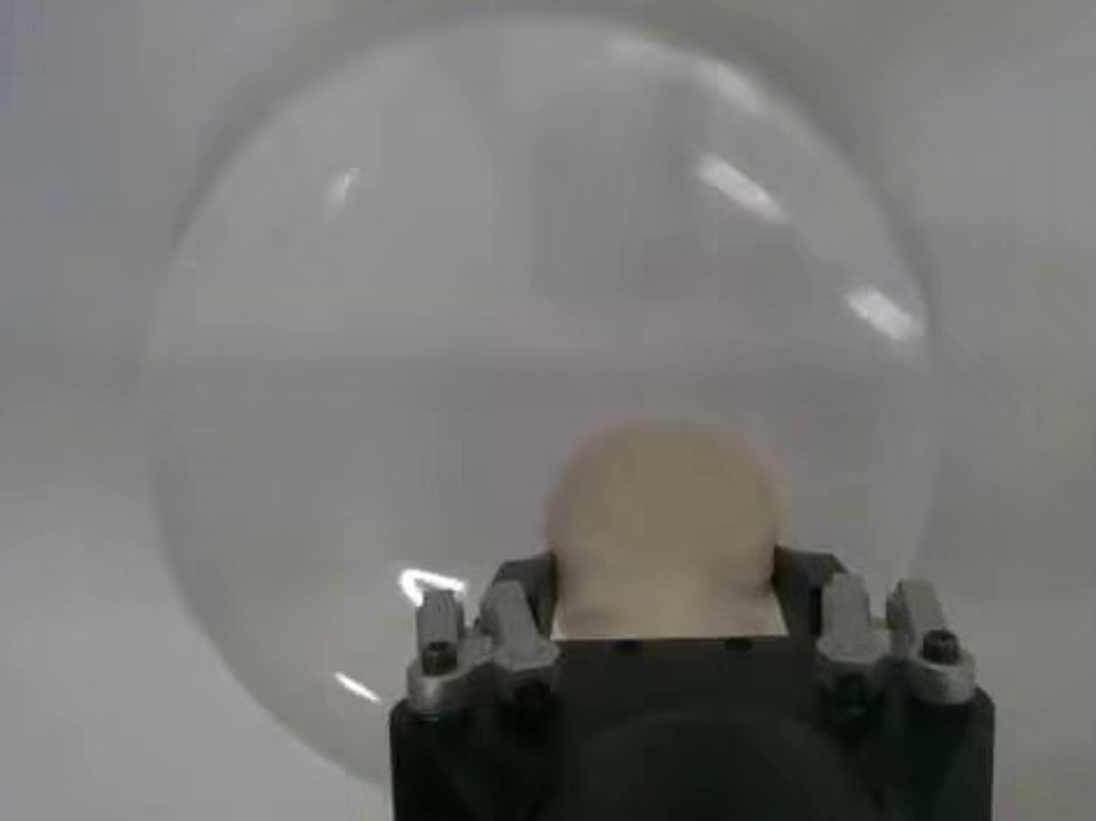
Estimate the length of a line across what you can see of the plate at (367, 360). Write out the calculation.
True size ≈ 31.8 cm
Opposite edges: (159, 492), (890, 230)
Size in pixels = √((890 − 159)² + (492 − 230)²) = 777 px
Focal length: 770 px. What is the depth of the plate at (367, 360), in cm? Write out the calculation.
Distance from the camera = focal length × true size / size in pixels = 770 × 31.8 / 777 = 31.5 cm
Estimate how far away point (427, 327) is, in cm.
32.4
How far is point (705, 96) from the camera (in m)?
0.324
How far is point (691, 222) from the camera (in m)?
0.335
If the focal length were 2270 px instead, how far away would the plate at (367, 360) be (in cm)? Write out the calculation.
Distance from the camera = focal length × true size / size in pixels = 2270 × 31.8 / 777 = 92.9 cm
